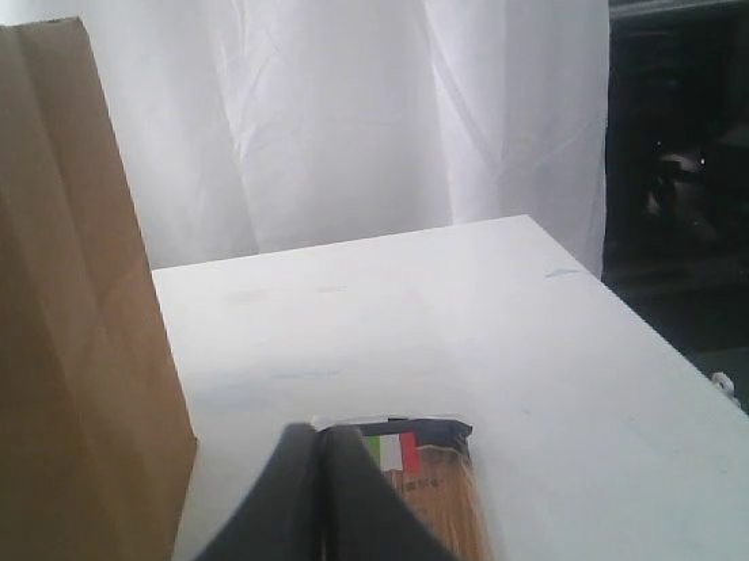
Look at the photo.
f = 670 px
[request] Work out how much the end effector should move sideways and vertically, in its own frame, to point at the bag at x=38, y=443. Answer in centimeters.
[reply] In the gripper frame, pointing the fingers straight at the bag at x=38, y=443 calls for a shift of 10.8 centimeters to the left and 7.3 centimeters down.
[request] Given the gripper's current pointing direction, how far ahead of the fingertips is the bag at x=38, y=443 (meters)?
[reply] The remaining forward travel before the fingers are even with the bag at x=38, y=443 is 0.129 meters.
